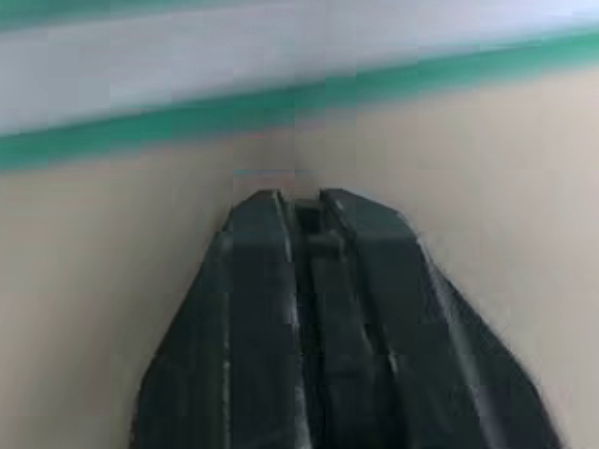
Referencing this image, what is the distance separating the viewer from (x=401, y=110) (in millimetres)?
106

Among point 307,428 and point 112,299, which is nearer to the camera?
point 307,428

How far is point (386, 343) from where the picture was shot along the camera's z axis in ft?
0.222

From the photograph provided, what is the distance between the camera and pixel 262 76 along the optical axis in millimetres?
97

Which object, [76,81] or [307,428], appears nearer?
[307,428]

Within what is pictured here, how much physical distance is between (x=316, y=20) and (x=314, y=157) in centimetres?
1.9

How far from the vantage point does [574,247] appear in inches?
4.39

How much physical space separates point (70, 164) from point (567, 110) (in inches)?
2.82

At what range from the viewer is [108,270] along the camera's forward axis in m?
0.092

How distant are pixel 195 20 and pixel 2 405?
0.163ft

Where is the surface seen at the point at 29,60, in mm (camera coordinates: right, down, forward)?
(-30, -18, 79)

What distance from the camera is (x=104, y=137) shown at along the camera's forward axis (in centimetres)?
9.3

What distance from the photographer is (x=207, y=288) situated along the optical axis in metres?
0.073

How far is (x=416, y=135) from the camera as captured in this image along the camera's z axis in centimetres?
10.7

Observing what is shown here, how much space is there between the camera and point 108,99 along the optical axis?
90 mm

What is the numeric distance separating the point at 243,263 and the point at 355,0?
0.118 ft

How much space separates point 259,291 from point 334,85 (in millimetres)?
42

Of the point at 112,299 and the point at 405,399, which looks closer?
the point at 405,399

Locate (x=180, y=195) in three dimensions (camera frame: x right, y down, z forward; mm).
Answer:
(-15, -4, 96)

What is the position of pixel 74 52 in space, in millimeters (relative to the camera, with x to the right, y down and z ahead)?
(-25, -19, 81)
